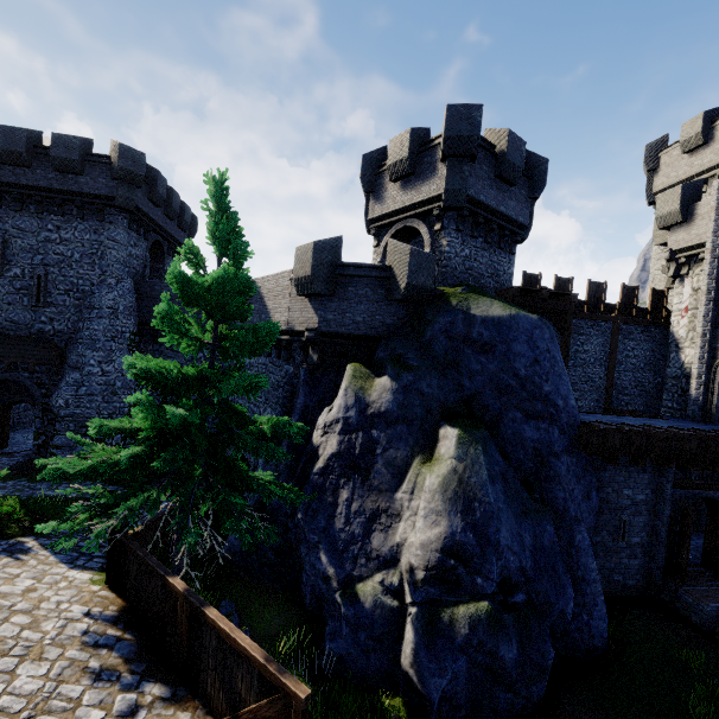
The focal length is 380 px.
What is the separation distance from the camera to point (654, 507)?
1320 cm

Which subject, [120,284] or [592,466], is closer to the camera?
[592,466]

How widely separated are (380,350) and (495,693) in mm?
9445

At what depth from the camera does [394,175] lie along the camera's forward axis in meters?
17.0

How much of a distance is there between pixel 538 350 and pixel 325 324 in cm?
752

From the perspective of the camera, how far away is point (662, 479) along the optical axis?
1314 cm

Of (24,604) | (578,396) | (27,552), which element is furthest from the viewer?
(578,396)

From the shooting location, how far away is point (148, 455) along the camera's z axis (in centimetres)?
808

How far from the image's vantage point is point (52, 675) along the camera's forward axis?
613cm

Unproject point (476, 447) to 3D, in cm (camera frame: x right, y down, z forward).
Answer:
(317, 241, 1031)

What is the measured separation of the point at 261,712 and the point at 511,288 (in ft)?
50.7

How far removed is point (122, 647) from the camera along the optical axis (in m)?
7.03

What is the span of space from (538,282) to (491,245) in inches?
220

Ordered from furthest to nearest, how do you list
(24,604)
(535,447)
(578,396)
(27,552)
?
(578,396)
(535,447)
(27,552)
(24,604)

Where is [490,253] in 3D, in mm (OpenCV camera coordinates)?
(5846, -4738, 17057)

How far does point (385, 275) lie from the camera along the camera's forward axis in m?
13.6

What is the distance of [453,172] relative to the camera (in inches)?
583

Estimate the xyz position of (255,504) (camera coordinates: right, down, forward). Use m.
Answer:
(-3.71, 5.19, 13.46)

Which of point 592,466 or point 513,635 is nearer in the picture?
point 513,635

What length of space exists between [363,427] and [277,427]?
2.81 metres

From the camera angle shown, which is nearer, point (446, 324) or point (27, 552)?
point (27, 552)

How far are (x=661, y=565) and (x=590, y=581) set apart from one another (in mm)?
4358

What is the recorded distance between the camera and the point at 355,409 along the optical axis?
38.8 ft
